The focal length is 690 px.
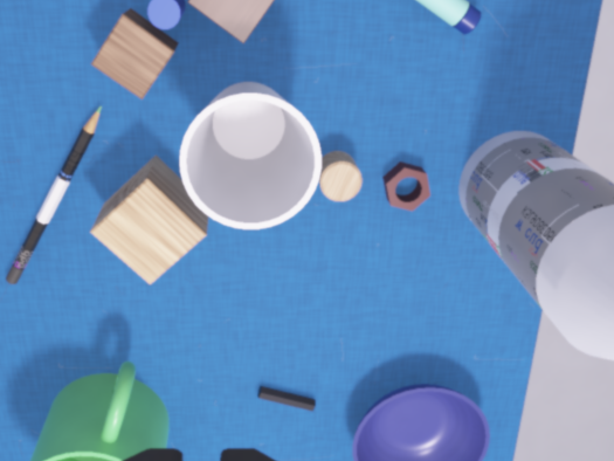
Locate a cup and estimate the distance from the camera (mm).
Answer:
[250,158], 427 mm

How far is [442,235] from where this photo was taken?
0.464 metres

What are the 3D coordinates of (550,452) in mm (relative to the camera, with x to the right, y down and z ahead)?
(595, 543, 1707)

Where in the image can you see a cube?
(135, 53)

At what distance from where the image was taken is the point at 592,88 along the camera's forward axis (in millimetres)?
1353

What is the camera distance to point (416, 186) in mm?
446

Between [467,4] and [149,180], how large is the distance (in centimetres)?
20.3

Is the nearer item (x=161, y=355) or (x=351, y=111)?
(x=351, y=111)

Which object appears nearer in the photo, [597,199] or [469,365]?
[597,199]

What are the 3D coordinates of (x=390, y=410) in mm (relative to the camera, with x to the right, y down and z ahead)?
(61, 133, 512)

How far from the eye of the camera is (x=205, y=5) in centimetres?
36.0

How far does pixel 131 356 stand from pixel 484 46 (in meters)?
0.307

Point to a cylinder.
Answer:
(166, 8)

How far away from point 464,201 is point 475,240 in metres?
0.038

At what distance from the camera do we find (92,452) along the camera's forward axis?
0.409m

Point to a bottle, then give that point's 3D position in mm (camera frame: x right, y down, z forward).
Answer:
(570, 242), at (118, 6, 315)

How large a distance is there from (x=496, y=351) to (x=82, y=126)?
32.3cm

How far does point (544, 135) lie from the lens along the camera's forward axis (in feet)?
1.452

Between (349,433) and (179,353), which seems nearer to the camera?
(179,353)

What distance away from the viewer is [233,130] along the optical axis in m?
0.419

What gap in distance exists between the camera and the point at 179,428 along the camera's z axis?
1.664 feet
